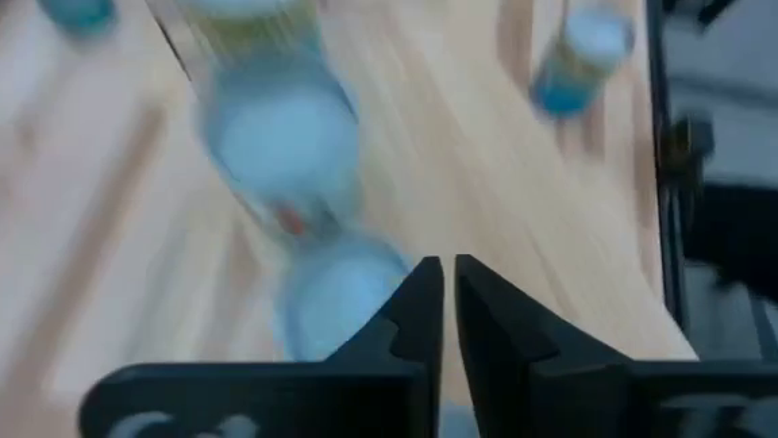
How wide does the blue-lidded can at <593, 43> measure? Reply in plain English. -> The blue-lidded can at <593, 43> measures 60 mm across.
